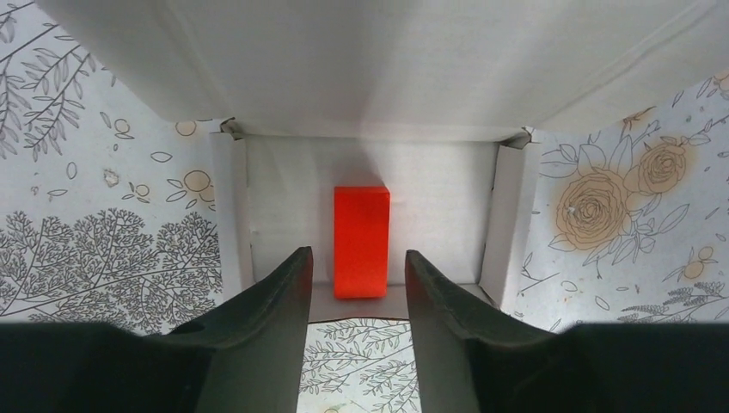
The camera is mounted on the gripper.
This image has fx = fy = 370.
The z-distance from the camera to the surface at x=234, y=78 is 4.1 in.
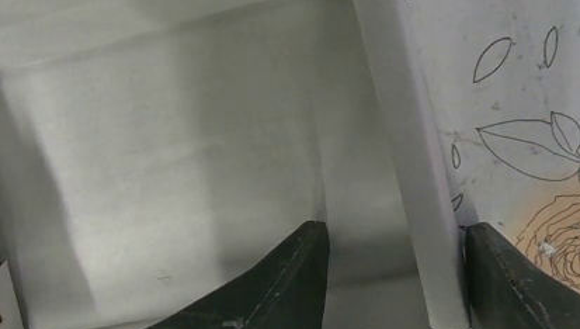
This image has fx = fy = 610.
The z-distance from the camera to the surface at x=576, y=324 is 3.1 in.
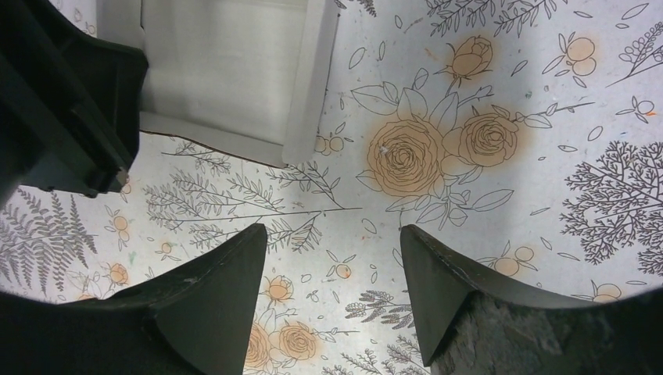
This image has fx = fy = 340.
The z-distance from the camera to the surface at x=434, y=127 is 6.7 in.
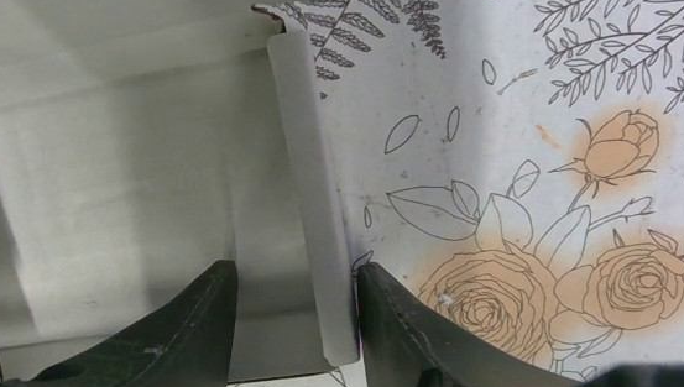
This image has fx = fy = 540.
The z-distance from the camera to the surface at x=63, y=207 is 5.7 in.
